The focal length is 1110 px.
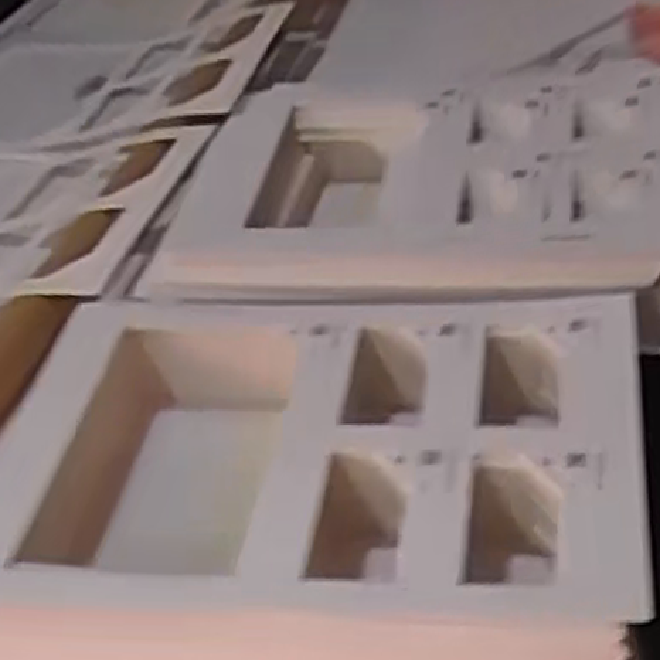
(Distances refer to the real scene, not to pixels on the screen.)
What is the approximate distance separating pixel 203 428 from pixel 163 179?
0.991 ft

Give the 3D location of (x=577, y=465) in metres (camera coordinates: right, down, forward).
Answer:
(0.144, 0.079, 0.634)

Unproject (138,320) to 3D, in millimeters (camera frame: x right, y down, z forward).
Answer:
(-136, -6, 812)

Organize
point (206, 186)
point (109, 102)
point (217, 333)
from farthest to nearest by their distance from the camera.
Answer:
point (109, 102) > point (206, 186) > point (217, 333)

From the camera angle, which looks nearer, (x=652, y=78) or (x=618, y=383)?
(x=618, y=383)

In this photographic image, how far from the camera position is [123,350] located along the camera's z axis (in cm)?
80.8

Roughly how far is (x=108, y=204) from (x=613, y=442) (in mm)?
536

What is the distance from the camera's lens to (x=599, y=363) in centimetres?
68.2

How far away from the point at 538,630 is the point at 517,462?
12.0cm

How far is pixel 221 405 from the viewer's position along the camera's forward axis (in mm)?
822

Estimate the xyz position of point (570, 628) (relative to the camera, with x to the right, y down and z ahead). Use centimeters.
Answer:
(12.1, 15.1, 54.7)

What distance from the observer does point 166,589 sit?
2.020 ft

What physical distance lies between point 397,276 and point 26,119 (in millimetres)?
655

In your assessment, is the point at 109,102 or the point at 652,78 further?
the point at 109,102

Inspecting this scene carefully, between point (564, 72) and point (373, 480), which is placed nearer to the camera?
point (373, 480)

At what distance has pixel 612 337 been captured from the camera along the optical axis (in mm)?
694

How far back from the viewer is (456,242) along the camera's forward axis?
82.0 centimetres

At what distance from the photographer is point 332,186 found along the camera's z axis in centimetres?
104.1

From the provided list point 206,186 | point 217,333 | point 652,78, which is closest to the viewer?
point 217,333

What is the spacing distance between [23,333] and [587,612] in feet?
1.700

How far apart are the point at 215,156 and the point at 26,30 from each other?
46.7 centimetres

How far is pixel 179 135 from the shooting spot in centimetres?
106.9

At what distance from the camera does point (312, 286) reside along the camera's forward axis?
32.27 inches
